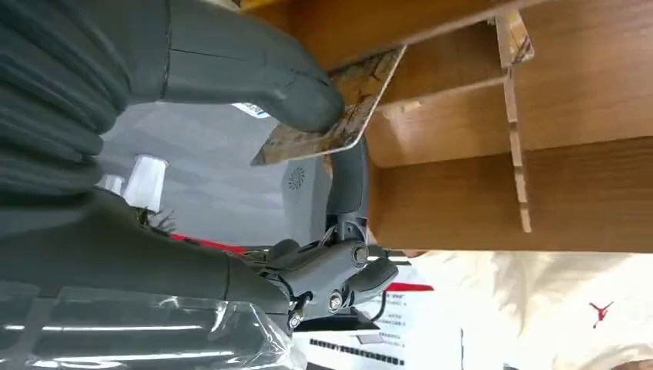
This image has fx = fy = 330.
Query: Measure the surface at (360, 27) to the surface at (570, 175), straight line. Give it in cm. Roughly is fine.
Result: 14
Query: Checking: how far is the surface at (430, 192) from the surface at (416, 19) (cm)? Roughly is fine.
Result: 13
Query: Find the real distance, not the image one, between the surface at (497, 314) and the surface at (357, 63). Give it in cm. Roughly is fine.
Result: 58
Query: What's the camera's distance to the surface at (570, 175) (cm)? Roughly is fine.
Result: 18
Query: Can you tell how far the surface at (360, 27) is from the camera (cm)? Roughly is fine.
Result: 14
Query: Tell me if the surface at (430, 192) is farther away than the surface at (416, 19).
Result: Yes
